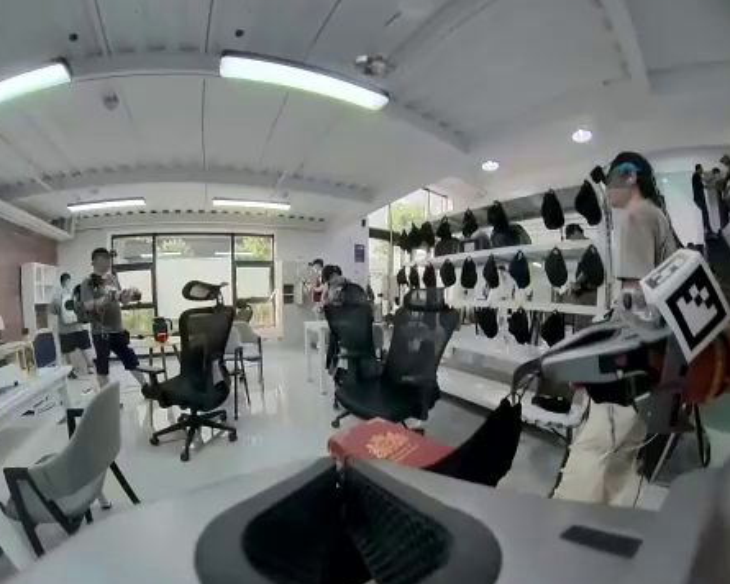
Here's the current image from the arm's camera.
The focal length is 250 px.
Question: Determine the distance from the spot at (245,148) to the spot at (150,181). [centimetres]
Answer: My estimate is 134.8 cm.

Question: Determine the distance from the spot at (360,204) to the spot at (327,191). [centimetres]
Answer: My estimate is 81.7 cm.

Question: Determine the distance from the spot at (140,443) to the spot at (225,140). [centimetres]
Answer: My estimate is 309.9 cm.

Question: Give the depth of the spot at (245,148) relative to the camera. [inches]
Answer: Somewhere near 103.3 in.

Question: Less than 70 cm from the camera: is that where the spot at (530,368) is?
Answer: No.

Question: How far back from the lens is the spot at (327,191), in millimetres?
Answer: 3838 mm, roughly.

